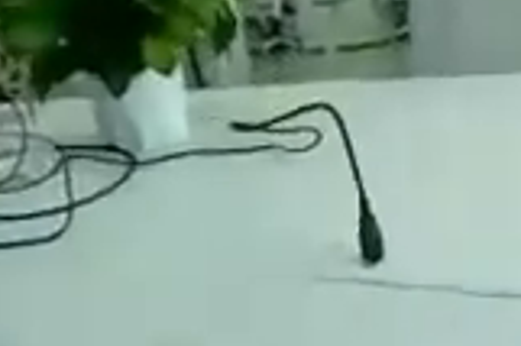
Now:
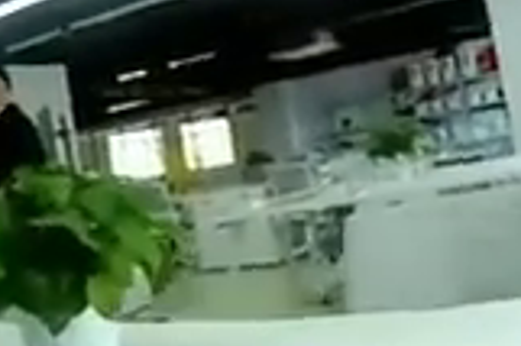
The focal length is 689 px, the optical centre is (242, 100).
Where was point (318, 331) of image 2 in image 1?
[380, 92]
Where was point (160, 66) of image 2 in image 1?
out of view
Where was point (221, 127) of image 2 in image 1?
out of view
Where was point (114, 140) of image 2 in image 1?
out of view
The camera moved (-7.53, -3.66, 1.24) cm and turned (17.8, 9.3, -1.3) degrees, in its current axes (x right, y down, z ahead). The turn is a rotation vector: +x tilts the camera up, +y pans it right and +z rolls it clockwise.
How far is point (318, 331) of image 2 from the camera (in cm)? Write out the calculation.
Match in image 1: (380, 92)
Lens distortion: too large to triangulate
Depth by eye ≈ 98.0 cm
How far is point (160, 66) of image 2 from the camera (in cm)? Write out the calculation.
Match in image 1: out of view, so can't triangulate
Depth by eye ≈ 564.9 cm
